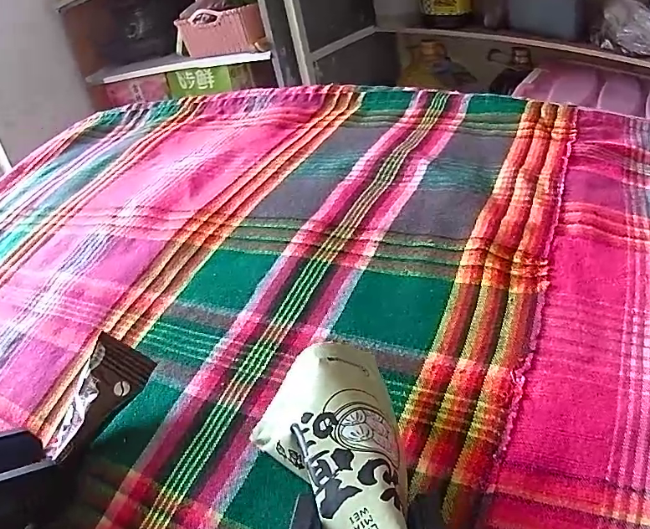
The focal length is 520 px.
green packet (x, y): (355, 466)
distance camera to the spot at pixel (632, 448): 0.118 metres.
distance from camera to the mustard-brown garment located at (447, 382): Not in the image.
